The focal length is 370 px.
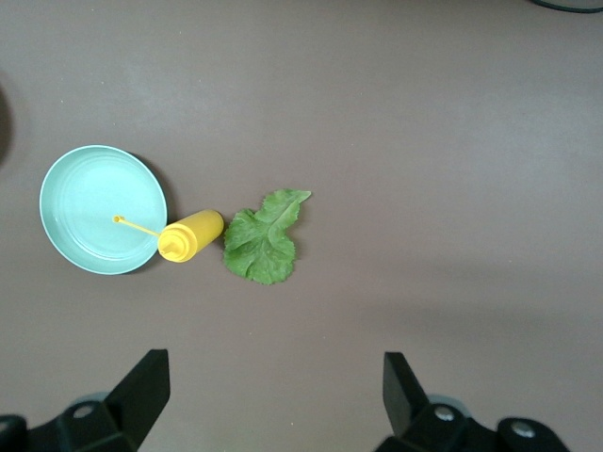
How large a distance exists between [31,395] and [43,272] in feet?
0.76

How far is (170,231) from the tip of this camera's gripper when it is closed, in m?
0.30

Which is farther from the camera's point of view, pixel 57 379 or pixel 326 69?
pixel 57 379

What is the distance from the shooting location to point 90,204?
1.863 ft

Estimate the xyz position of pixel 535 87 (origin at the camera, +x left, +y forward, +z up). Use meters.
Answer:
(-0.330, 0.515, 0.200)

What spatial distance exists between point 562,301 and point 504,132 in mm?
282

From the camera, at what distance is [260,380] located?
24.13 inches

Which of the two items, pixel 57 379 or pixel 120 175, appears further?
pixel 57 379

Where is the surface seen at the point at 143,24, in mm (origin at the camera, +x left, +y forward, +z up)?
(232, 523, 294)

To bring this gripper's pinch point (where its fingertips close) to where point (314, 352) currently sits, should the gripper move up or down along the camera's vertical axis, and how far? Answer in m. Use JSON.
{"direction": "down", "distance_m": 0.146}

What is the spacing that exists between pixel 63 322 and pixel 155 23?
0.50 meters

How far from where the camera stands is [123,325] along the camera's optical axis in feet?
1.99

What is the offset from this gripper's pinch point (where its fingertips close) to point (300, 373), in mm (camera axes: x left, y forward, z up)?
(-4, 443, -184)

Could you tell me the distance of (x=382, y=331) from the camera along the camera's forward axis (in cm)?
58.7

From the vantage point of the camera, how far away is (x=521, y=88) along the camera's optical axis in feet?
1.69

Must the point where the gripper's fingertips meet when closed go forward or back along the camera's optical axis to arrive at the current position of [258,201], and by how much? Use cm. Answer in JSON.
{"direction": "forward", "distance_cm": 39.7}

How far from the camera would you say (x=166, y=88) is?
0.54m

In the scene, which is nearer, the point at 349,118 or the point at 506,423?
the point at 506,423

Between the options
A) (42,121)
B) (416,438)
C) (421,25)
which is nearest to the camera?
(416,438)

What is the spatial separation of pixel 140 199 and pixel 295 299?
0.946 feet

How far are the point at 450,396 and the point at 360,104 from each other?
1.624ft

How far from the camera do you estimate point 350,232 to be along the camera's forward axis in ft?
1.85

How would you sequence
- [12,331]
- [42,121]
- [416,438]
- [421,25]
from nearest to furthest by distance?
[416,438], [421,25], [42,121], [12,331]

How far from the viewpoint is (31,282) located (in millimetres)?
602

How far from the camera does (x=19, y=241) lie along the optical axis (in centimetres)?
59.0

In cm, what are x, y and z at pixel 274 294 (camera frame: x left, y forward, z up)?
(4.7, 58.6, -10.7)

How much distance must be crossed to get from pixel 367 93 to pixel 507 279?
0.36 m
